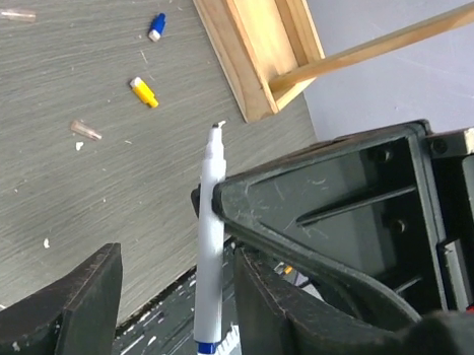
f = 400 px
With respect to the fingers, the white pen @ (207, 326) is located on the right.
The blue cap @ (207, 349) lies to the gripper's right.
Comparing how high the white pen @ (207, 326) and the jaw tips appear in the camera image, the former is lower.
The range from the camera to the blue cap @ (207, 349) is 14.2 cm.
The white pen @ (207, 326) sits 14.1 cm from the camera.
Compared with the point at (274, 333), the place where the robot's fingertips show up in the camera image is higher.
